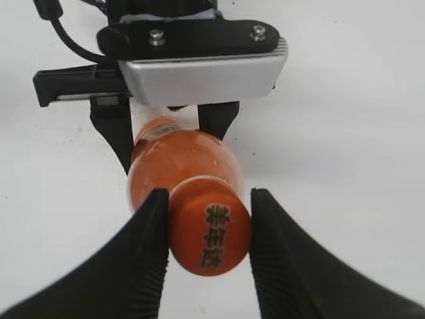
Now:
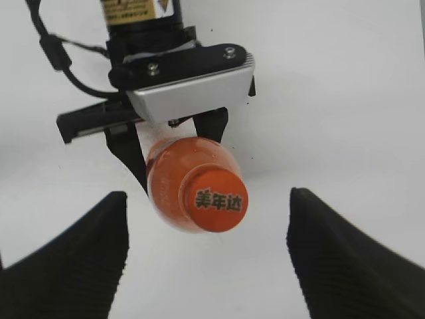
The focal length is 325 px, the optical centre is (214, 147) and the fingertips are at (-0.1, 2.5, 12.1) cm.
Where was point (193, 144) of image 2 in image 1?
[192, 140]
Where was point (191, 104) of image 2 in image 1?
[198, 91]
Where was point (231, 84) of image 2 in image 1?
[253, 74]
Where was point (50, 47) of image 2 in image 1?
out of view
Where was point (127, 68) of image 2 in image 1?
[123, 31]
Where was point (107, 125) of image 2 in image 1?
[95, 93]
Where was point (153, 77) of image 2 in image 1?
[155, 48]
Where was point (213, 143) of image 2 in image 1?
[216, 142]
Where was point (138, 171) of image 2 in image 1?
[122, 154]
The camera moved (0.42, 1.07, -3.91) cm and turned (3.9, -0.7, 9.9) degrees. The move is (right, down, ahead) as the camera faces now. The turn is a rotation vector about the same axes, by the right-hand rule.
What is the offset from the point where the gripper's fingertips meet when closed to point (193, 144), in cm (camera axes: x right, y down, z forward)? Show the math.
Match in image 1: (192, 140)
Lens distortion: small
With the camera's turn undone = (192, 140) rotated by (-3.9, 0.7, -9.9) degrees = (197, 166)
Shift in y = 166 - 144 = 22 px
Pixels from centre = 166 - 147 = 19 px
Depth = (focal length * move down - pixels from centre * move ahead) / shift = (325 * 1.07 - 19 * (-3.91)) / 22 = (347.75 - (-74.29)) / 22 = 422.04 / 22 = 19.2 cm
Right of the camera = (x - centre x) * depth / focal length = (193 - 214) * 19.2 / 325 = -1.2 cm
Down from the camera = (y - centre y) * depth / focal length = (144 - 147) * 19.2 / 325 = -0.2 cm
Offset = (right, down, depth) - fingertips = (-1.2, -0.2, 19.2) - (-0.1, 2.5, 12.1) = (-1.1, -2.7, 7.1) cm
Between the fingers? no
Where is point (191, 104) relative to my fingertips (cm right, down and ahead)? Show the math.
Match in image 1: (198, 91)
Lens distortion: small
With the camera's turn undone = (198, 91) rotated by (-3.9, 0.7, -9.9) degrees = (195, 117)
Shift in y = 117 - 104 = 13 px
Pixels from centre = 117 - 147 = -30 px
Depth = (focal length * move down - pixels from centre * move ahead) / shift = (325 * 1.07 - (-30) * (-3.91)) / 13 = (347.75 - 117.3) / 13 = 230.45 / 13 = 17.7 cm
Right of the camera = (x - centre x) * depth / focal length = (191 - 214) * 17.7 / 325 = -1.3 cm
Down from the camera = (y - centre y) * depth / focal length = (104 - 147) * 17.7 / 325 = -2.3 cm
Offset = (right, down, depth) - fingertips = (-1.3, -2.3, 17.7) - (-0.1, 2.5, 12.1) = (-1.2, -4.8, 5.6) cm
Between the fingers? no
